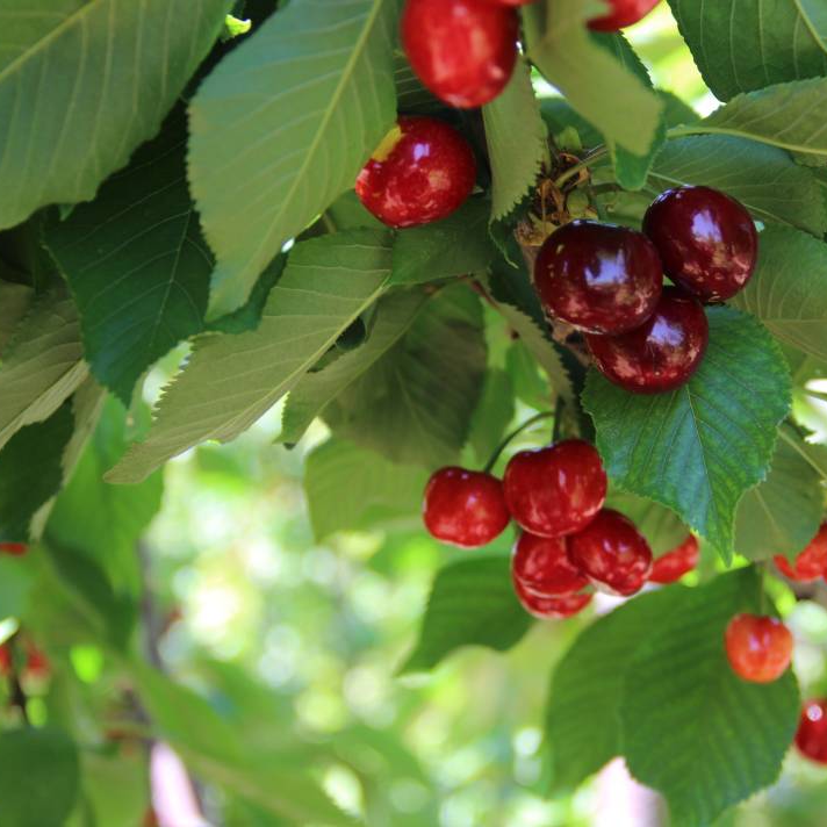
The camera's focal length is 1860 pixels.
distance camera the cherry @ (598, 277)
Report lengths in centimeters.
35.9 cm
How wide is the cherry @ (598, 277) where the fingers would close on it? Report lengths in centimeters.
2.5 cm
